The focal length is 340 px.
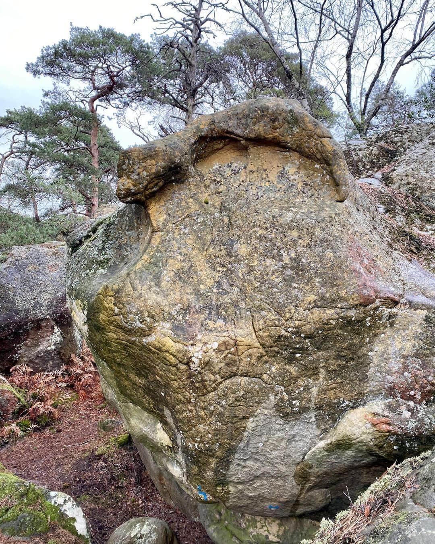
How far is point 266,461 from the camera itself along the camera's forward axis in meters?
2.68

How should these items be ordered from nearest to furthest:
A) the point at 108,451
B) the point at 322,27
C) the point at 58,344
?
the point at 108,451, the point at 58,344, the point at 322,27

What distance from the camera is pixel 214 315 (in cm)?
249

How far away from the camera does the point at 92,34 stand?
39.8ft

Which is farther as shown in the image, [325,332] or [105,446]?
[105,446]

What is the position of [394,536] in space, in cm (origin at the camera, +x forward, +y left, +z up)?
(153, -80, -120)

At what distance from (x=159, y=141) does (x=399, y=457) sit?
9.60ft

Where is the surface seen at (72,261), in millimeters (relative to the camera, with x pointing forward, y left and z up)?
(3461, 1482, 105)

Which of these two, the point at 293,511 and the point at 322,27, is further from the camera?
the point at 322,27

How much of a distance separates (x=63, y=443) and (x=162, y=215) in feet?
15.1

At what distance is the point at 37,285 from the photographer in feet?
23.8

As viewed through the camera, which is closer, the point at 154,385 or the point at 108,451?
the point at 154,385

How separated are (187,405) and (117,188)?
66.7 inches

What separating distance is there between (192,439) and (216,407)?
349 mm

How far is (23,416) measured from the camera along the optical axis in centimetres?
582

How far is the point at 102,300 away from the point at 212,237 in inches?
38.0

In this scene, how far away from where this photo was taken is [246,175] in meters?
2.77

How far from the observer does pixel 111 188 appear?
546 inches

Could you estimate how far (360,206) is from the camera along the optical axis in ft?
9.58

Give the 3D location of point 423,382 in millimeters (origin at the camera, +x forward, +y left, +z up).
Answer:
(2357, -1433, -768)

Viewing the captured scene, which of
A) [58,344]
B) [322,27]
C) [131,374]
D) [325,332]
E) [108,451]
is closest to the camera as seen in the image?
[325,332]

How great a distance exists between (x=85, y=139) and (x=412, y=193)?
14411 millimetres

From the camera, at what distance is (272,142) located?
2.65 m
